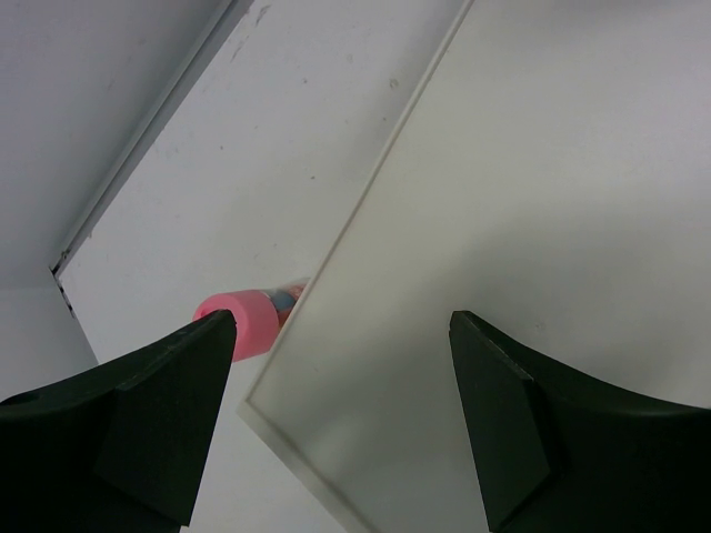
**Question:** how much behind the pink-capped tube at <250, 322> is the desk at <244, 168>
A: 19.6 inches
B: 8.6 inches
C: 13.0 inches
D: 5.7 inches
**Answer:** D

**Question:** Next: pixel <531, 372> or pixel <151, 281>, which is closer to the camera?
A: pixel <151, 281>
B: pixel <531, 372>
**Answer:** B

**Question:** Guess how far pixel <437, 91> is from the lens.
A: 5.8 inches
B: 11.7 inches
**Answer:** A

**Question:** What's the camera depth reading for pixel <196, 64>?
A: 8.0 inches
B: 3.7 inches
C: 17.3 inches
D: 37.4 inches
**Answer:** C

**Question:** Find the distance between pixel <476, 42> and the camera.
A: 12.8 inches
B: 8.4 inches
C: 5.5 inches
D: 3.6 inches
**Answer:** C

